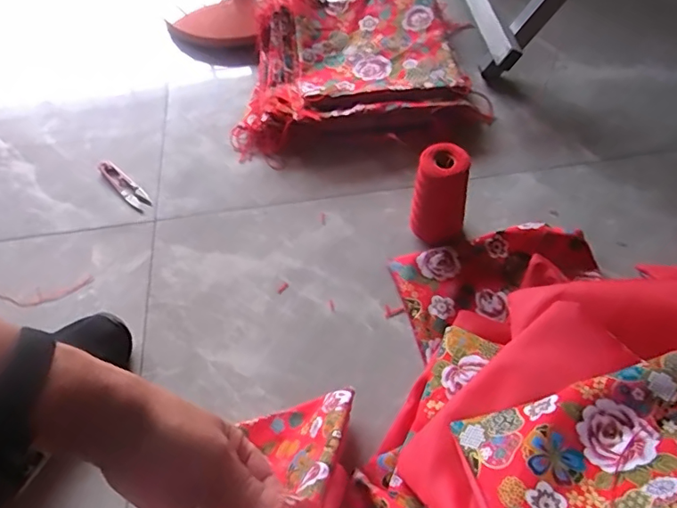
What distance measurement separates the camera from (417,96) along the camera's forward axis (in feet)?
2.23

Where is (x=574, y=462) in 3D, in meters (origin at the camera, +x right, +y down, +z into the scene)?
(0.162, 0.143, 0.357)

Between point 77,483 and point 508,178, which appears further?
point 508,178

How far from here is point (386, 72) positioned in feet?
2.35

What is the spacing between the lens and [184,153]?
71.1 centimetres

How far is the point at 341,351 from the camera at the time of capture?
54.6cm

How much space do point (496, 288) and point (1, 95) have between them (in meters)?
1.46

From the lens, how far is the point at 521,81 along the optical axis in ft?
2.49

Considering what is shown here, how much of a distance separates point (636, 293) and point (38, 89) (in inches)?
59.66

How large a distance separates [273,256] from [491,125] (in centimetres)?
34.4

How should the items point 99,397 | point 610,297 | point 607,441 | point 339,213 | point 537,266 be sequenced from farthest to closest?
point 339,213 > point 537,266 > point 610,297 > point 607,441 > point 99,397

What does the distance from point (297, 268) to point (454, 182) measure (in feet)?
0.66

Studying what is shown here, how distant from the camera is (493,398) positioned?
1.399 ft

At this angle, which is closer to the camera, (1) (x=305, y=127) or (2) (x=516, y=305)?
(2) (x=516, y=305)

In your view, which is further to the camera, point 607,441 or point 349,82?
point 349,82

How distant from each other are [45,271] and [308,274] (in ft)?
1.04

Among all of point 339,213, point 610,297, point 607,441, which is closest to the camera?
point 607,441

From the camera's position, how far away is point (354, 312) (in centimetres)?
56.8

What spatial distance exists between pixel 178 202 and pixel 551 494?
1.711 ft

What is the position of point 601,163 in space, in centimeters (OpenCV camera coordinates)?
(33.3, -11.4, 65.6)

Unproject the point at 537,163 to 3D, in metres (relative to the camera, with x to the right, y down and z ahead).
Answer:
(0.258, -0.117, 0.673)

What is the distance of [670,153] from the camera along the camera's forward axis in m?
0.65

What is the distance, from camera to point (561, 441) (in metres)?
0.36
